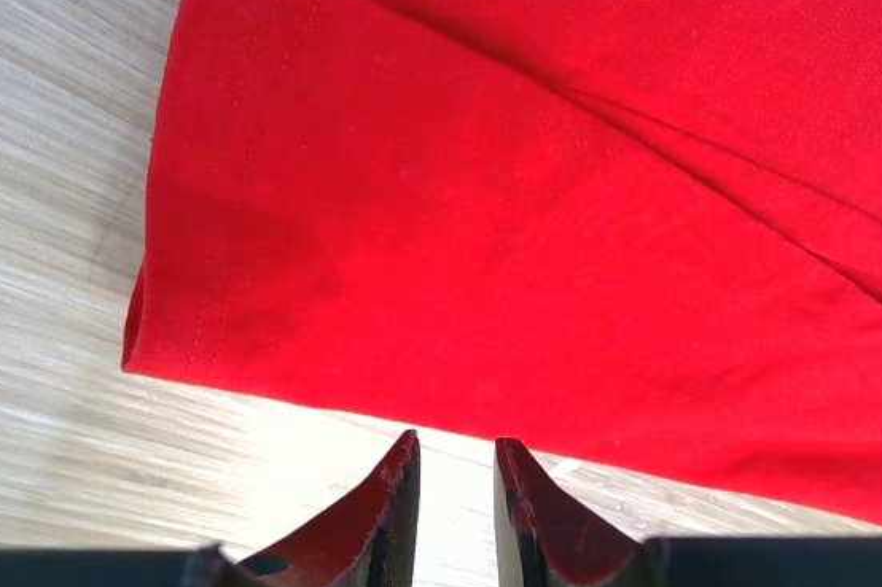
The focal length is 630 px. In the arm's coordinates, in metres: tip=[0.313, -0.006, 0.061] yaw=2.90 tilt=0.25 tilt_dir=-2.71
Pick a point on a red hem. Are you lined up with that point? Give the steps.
Red hem: at (222, 277)
Going straight down, the gripper lands at: (431, 329)
Gap right in the picture ≈ -0.050 m
Gap up in the picture ≈ 0.032 m
Picture right, in the arm's axes = (cos(yaw), sin(yaw)) = (cos(2.90), sin(2.90)) = (-0.971, 0.239)
Picture up, in the arm's axes = (-sin(yaw), cos(yaw)) = (-0.239, -0.971)
Move = gap right × picture right + gap up × picture up = -0.050 × (-0.971, 0.239) + 0.032 × (-0.239, -0.971) = (0.041, -0.043) m
Target = tip + move = (0.313, -0.006) + (0.041, -0.043) = (0.354, -0.049) m
Distance to move = √(0.041² + (-0.043)²) = 0.059 m
Lined up (within 0.02 m)? 0.059 ≥ 0.02, so no
